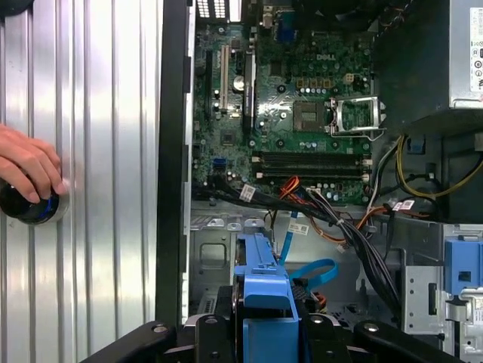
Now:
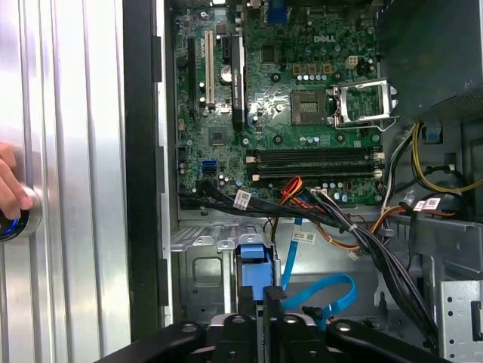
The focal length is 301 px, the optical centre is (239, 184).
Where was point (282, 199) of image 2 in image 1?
[281, 194]
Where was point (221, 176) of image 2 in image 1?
[229, 172]
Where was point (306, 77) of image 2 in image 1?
[307, 90]
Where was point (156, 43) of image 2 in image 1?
[187, 62]
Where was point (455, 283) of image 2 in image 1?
[417, 267]
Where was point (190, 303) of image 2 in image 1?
[196, 282]
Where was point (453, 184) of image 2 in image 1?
[432, 191]
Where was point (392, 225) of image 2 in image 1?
[375, 223]
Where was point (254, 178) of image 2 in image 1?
[258, 176]
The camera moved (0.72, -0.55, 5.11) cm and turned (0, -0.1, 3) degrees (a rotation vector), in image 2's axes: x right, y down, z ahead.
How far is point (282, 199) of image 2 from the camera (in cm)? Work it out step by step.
In image 1: (281, 194)
Lens distortion: small
With the camera's turn undone = (281, 194) rotated by (0, 0.1, -3) degrees = (282, 192)
Parallax in y = 192 - 199 = -7 px, too small to triangulate
Estimated depth ~ 29.6 cm
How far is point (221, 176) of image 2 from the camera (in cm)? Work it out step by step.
In image 1: (229, 172)
Lens distortion: small
With the camera's turn undone = (229, 172) rotated by (0, 0.1, -3) degrees = (229, 173)
Parallax in x = 229 - 221 = 8 px, too small to triangulate
Estimated depth ~ 34.8 cm
